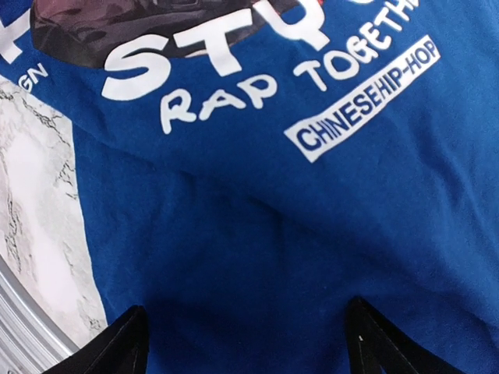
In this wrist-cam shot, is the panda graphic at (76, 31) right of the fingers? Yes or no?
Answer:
No
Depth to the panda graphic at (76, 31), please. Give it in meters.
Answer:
0.082
